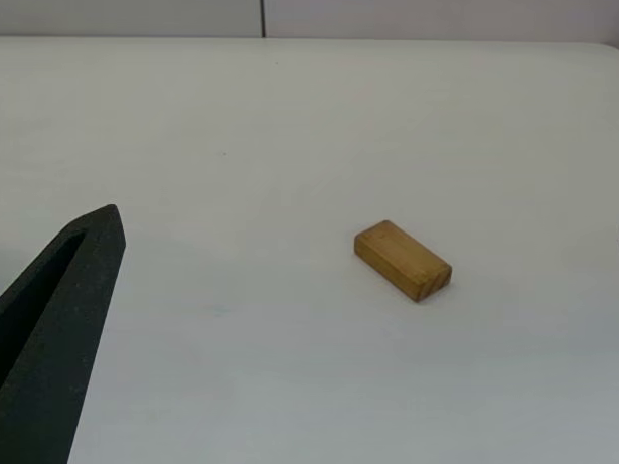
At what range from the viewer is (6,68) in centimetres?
65.6

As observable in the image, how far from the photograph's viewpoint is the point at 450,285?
398 mm

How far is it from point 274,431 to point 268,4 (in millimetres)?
466

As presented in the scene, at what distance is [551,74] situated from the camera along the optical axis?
24.98 inches

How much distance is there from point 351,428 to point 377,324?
7.3cm

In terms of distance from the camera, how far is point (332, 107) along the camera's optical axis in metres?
0.585

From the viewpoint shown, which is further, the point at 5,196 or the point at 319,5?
the point at 319,5

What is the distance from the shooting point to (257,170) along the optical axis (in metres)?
0.501

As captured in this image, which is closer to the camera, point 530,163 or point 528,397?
point 528,397

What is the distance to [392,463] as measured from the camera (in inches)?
11.86

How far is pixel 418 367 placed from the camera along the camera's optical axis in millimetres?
346

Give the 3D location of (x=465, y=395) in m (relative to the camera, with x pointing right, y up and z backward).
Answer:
(0.080, -0.084, -0.331)

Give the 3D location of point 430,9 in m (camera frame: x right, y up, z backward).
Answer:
(0.120, 0.220, -0.649)

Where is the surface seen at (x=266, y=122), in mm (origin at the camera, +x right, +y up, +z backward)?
(-37, 94, -562)

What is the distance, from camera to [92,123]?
0.565m

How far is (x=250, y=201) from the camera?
470 millimetres

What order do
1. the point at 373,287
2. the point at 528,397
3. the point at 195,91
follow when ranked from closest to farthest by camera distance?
the point at 528,397 < the point at 373,287 < the point at 195,91

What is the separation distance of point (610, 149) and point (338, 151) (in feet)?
0.721

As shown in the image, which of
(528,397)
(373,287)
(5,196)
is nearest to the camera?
(528,397)

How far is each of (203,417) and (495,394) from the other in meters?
0.149

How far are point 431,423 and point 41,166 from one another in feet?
1.185

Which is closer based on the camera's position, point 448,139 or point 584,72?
point 448,139

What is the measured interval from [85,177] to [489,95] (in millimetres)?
363
